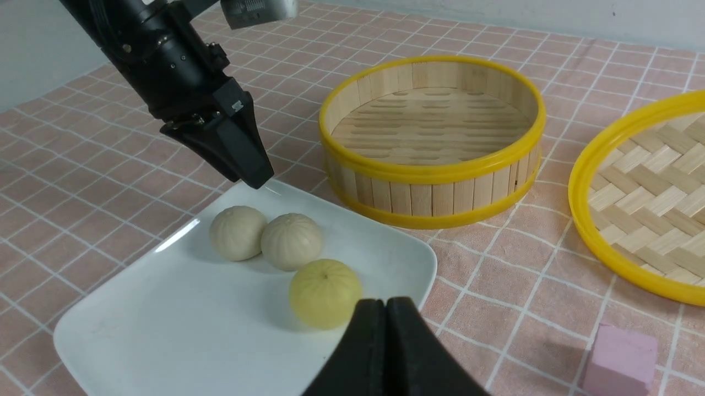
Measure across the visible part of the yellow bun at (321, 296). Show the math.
Physical size ≈ 5.4 cm
Edges: (306, 325), (341, 262)
Apparent size = √((341 − 306)² + (325 − 262)²) = 72 px
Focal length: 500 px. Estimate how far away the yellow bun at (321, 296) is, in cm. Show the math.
Distance = focal length × physical size / apparent size = 500 × 5.4 / 72 = 37.5 cm
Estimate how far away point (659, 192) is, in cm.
40.9
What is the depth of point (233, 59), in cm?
75.5
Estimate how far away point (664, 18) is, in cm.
62.5
